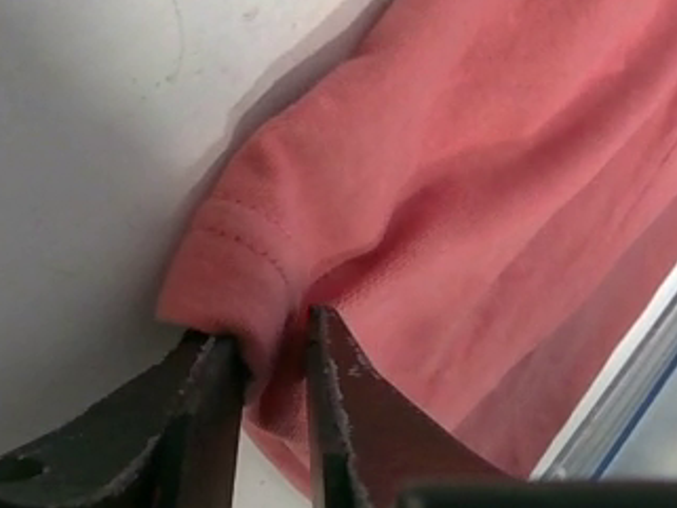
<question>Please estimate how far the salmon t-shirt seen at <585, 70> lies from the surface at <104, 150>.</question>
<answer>~12.7 centimetres</answer>
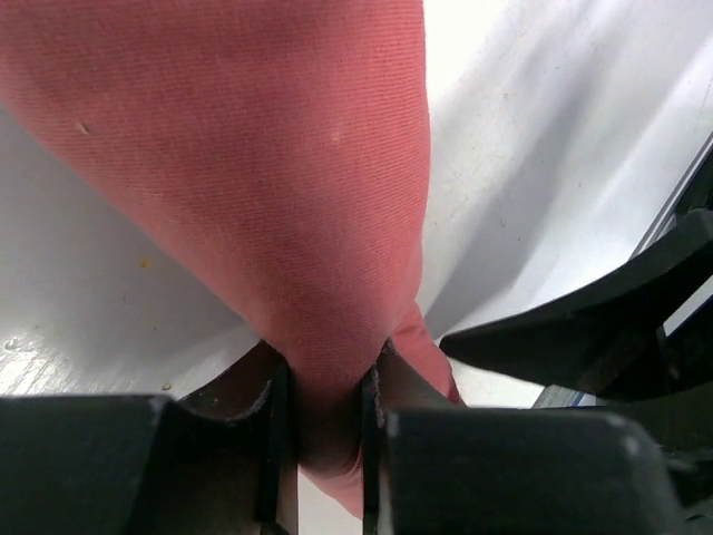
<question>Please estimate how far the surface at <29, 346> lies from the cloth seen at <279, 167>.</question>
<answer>~8.3 centimetres</answer>
